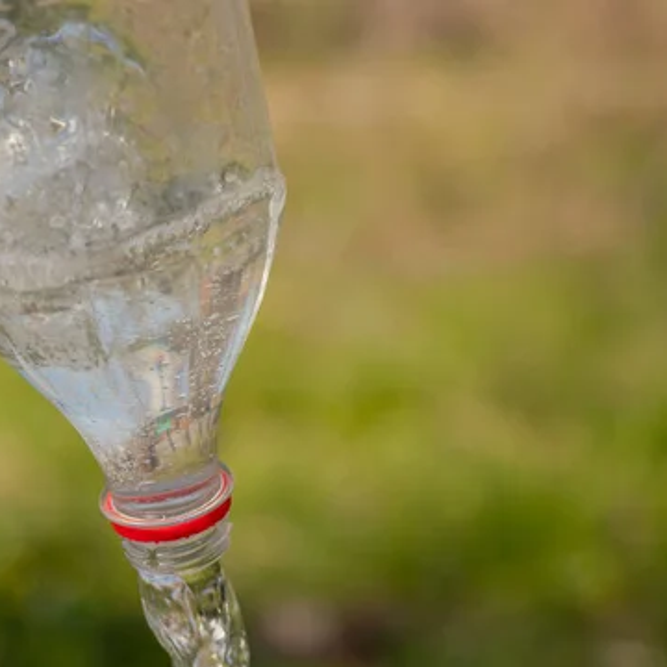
the bottle mouth span (cm) ... 3.0
the red bottle cap ring seen at 173,527 tip-to-tip length (cm) ... 2.9
camera-to-bottle mouth distance (cm) ... 44.0
the red bottle cap ring seen at 173,527 distance from viewpoint (cm) ... 43.8
